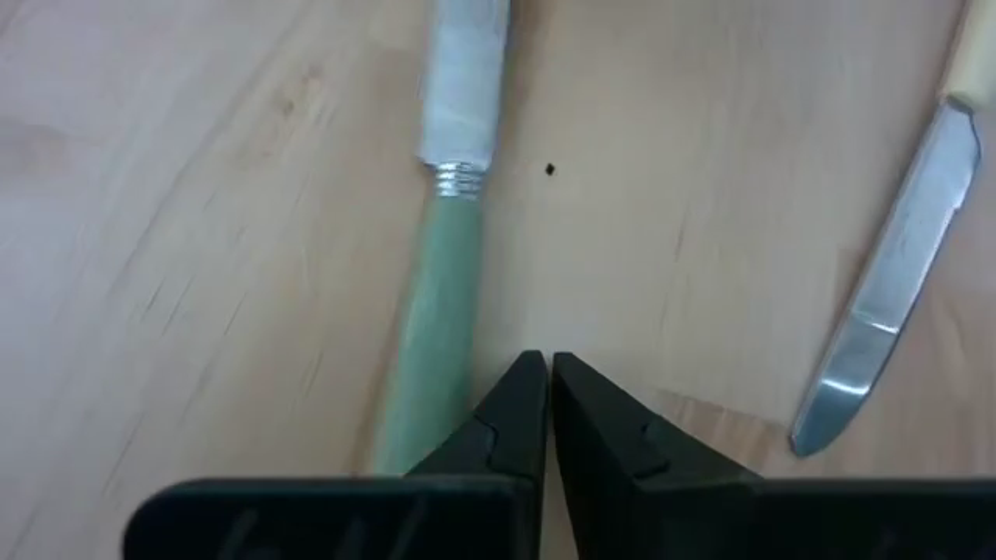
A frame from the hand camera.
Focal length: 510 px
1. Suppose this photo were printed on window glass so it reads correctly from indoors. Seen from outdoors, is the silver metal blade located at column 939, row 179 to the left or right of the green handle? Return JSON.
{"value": "left"}
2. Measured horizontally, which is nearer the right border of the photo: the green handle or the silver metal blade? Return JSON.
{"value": "the silver metal blade"}
